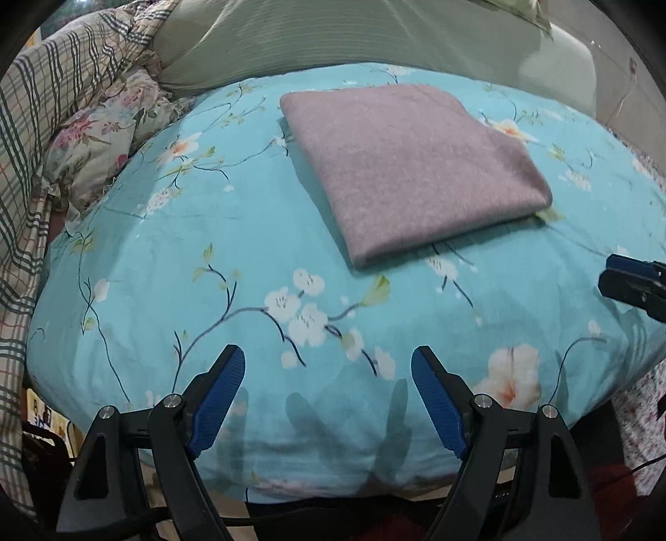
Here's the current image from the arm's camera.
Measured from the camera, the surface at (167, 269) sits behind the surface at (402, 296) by four centimetres.
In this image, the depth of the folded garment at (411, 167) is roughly twenty-one centimetres.
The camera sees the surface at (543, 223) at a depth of twenty centimetres.
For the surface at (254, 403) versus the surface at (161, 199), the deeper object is the surface at (161, 199).
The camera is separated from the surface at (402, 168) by twenty-one centimetres.
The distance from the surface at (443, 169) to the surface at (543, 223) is thirteen centimetres.
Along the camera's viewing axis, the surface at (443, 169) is twenty-one centimetres out.
